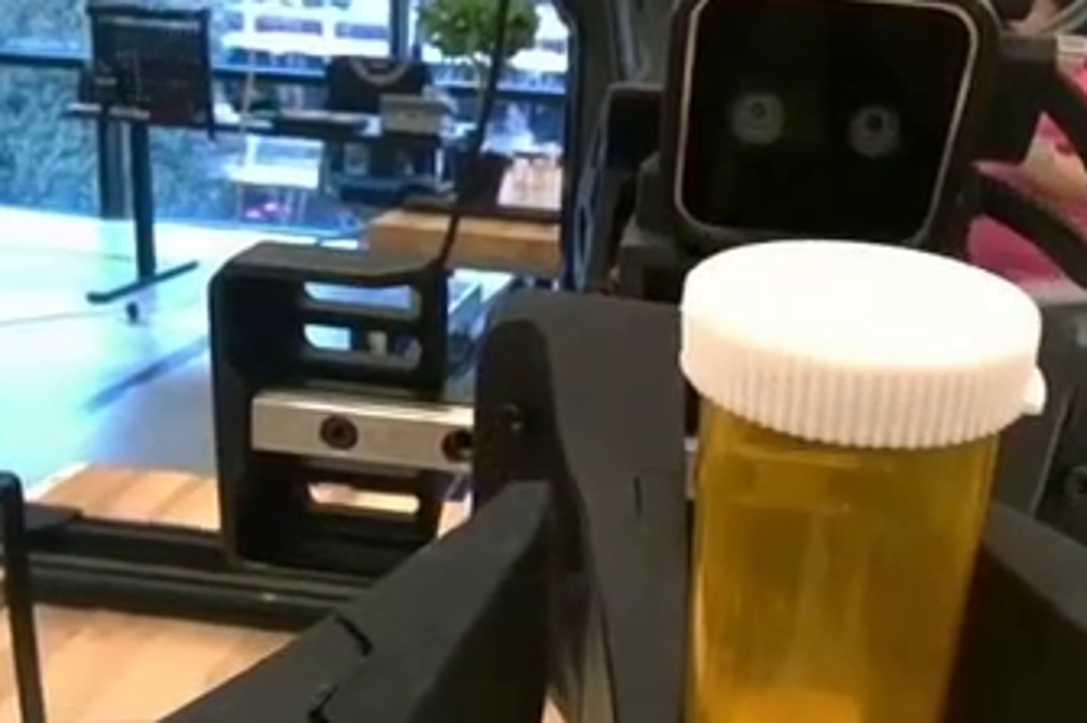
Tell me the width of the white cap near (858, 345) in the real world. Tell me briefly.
1.0 inches wide.
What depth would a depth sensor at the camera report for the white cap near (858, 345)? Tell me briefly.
It's roughly 2.9 inches from the lens.
